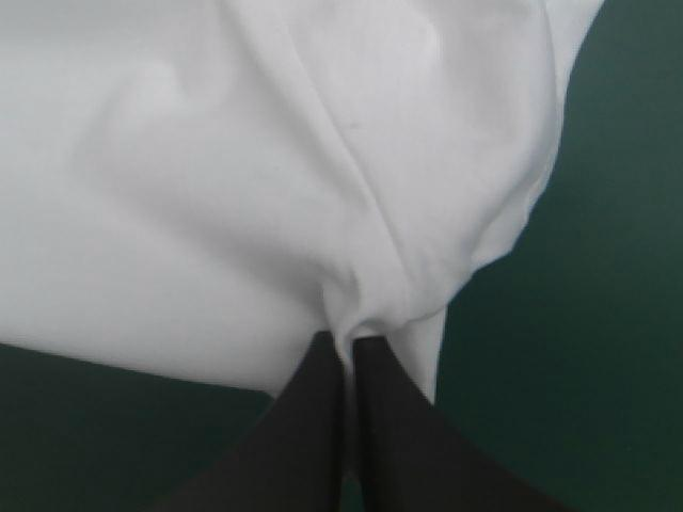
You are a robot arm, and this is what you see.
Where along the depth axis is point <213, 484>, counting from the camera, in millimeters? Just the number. 64
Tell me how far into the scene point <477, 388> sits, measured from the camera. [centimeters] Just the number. 18.5
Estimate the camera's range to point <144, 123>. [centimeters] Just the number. 13.9
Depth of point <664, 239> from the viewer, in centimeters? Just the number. 16.0
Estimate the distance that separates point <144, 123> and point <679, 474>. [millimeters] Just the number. 206
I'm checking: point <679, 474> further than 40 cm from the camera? no
